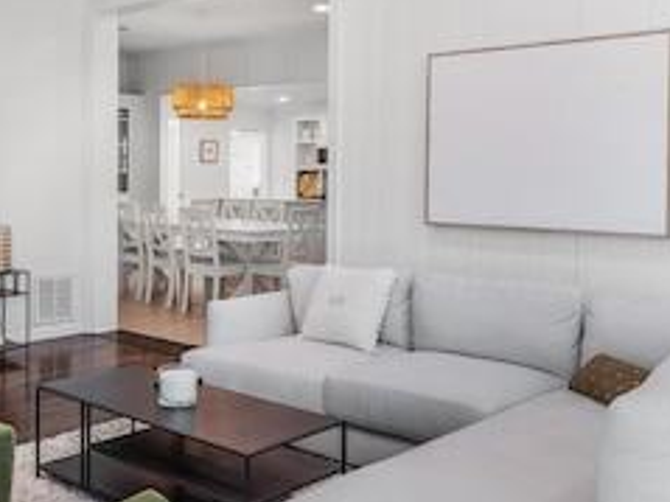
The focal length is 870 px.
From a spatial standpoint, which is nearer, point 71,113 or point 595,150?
point 595,150

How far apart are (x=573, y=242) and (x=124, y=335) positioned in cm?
365

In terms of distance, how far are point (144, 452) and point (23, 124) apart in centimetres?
353

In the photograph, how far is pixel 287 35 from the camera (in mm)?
9599

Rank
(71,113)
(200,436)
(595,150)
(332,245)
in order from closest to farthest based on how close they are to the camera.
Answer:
(200,436) < (595,150) < (332,245) < (71,113)

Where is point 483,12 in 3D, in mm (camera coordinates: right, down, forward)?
(722, -1194, 4329)

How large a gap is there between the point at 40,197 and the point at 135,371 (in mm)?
2940

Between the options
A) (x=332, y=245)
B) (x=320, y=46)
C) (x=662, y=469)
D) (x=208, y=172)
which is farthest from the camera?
(x=208, y=172)

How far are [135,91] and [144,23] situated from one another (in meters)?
2.73

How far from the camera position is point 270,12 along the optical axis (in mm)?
8234

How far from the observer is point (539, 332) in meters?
3.89

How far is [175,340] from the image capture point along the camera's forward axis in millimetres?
6278

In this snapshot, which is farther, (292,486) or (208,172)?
(208,172)

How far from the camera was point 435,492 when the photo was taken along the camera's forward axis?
2411 millimetres

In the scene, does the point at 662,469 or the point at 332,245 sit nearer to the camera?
the point at 662,469

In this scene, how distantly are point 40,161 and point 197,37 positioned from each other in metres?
4.06

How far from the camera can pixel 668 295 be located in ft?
12.8

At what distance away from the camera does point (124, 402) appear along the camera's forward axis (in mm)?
3235

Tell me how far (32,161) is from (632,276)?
4177mm

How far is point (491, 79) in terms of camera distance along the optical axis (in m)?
4.27

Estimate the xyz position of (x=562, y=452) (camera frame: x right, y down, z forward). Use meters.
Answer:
(0.67, 0.60, 2.77)

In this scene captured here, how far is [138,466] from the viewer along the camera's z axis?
324 cm

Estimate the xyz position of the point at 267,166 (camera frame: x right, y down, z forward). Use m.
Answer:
(-1.01, -1.25, 12.48)
